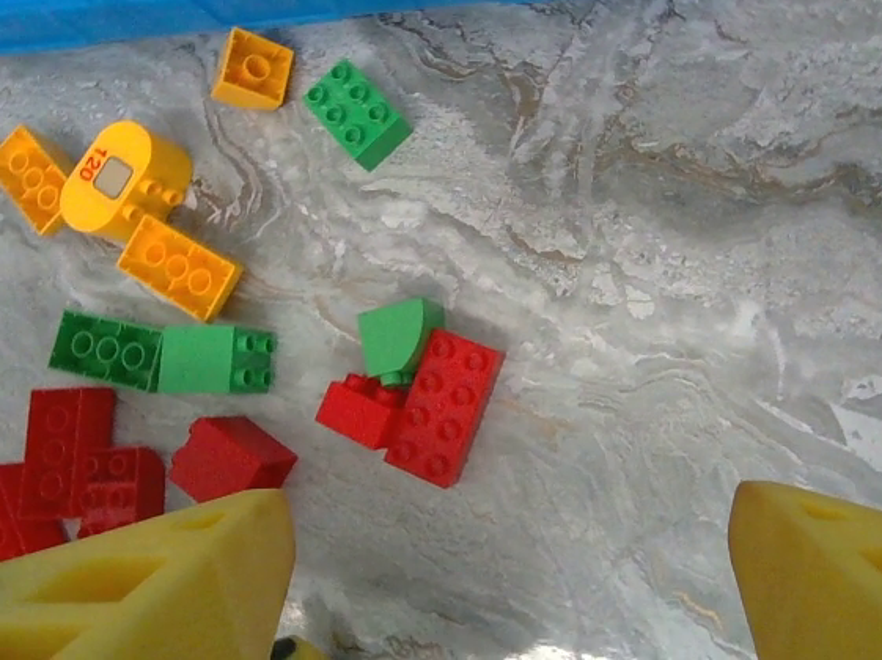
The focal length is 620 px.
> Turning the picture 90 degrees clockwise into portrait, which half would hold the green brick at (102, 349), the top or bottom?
top
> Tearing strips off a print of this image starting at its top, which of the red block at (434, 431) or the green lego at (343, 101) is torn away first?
the green lego
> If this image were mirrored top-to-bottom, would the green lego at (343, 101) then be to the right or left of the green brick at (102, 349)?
right
